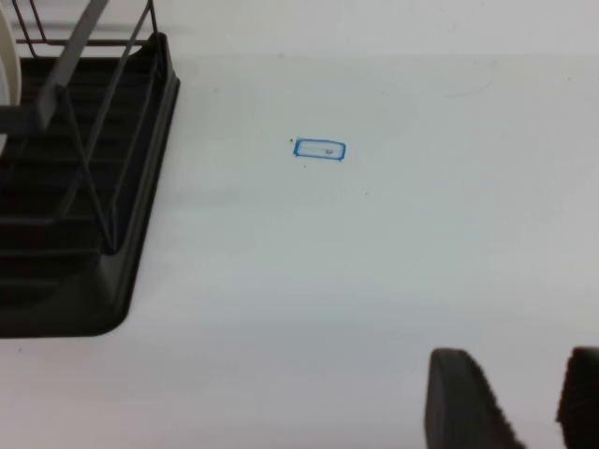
Q: What's the camera's distance to pixel (420, 223)?
[a] 126.3 centimeters
[b] 37.1 centimeters
[c] 68.4 centimeters
A: b
Q: I'd like to know how much farther pixel (156, 189) is than pixel (406, 328) from where the camera is.
[a] 21.4 centimeters
[b] 7.4 centimeters
[c] 4.4 centimeters
[d] 12.6 centimeters
A: b
Q: closer one? pixel (101, 411) / pixel (387, 89)
[a] pixel (387, 89)
[b] pixel (101, 411)
A: b
Q: When you look at this photo, can you tell me which of the two, pixel (371, 311) or pixel (338, 62), is positioned farther away from the camera that took it?
[a] pixel (371, 311)
[b] pixel (338, 62)
A: b
Q: I need the actual distance from pixel (156, 189) to pixel (101, 411), not the on-screen one.
[a] 16.2 centimeters
[b] 6.1 centimeters
[c] 9.9 centimeters
A: a
Q: Measure the straight-line distance from pixel (406, 328) to pixel (387, 89).
[a] 7.7 centimeters
[b] 14.1 centimeters
[c] 25.9 centimeters
A: c
